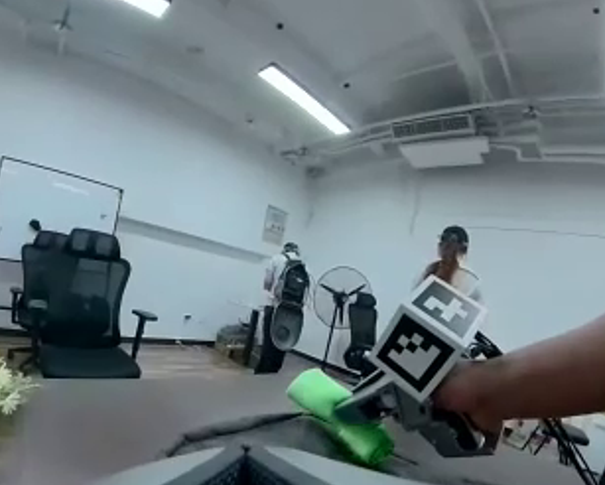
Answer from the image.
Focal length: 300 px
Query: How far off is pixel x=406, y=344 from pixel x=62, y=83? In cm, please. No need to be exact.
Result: 367cm.
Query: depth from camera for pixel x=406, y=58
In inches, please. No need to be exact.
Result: 111in.
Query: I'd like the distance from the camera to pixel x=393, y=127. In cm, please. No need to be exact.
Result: 336cm.
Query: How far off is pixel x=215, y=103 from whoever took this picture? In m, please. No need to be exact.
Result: 3.47m.
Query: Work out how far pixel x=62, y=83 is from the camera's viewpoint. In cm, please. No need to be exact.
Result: 233cm.
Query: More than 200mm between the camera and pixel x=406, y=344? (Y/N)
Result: Y.
